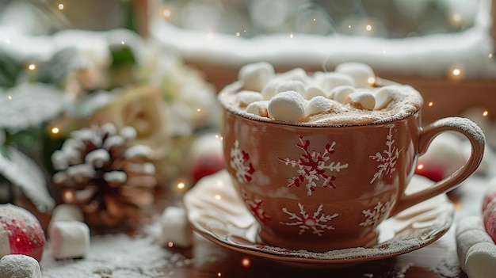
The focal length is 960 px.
the hot chocolate depth from viewpoint = 479 mm
the white saucer camera range = 528 mm
the snow-covered pine cone @ <105, 174> depth (from camera) = 545 mm
